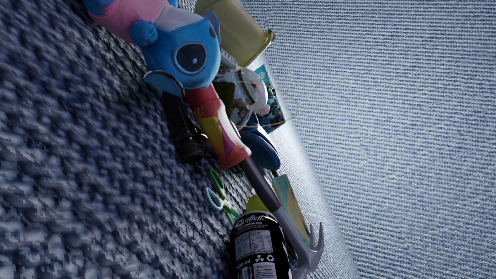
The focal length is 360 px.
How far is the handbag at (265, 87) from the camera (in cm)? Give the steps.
Edge pixels: (240, 80), (270, 126)
Actual size across the line of sight ≈ 9.9 cm
Size in the image = √((270 - 240)² + (126 - 80)²) = 55 px
Distance from the camera = focal length × actual size / size in the image = 360 × 9.9 / 55 = 64.8 cm
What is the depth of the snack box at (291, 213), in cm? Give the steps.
Edge pixels: (276, 176), (310, 247)
Actual size across the line of sight ≈ 19.2 cm
Size in the image = √((310 - 276)² + (247 - 176)²) = 79 px
Distance from the camera = focal length × actual size / size in the image = 360 × 19.2 / 79 = 87.5 cm
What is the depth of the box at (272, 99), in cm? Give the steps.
Edge pixels: (255, 70), (274, 129)
Actual size across the line of sight ≈ 19.4 cm
Size in the image = √((274 - 255)² + (129 - 70)²) = 62 px
Distance from the camera = focal length × actual size / size in the image = 360 × 19.4 / 62 = 112.6 cm
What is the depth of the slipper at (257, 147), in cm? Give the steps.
Edge pixels: (249, 131), (273, 170)
Actual size across the line of sight ≈ 9.3 cm
Size in the image = √((273 - 249)² + (170 - 131)²) = 46 px
Distance from the camera = focal length × actual size / size in the image = 360 × 9.3 / 46 = 72.8 cm
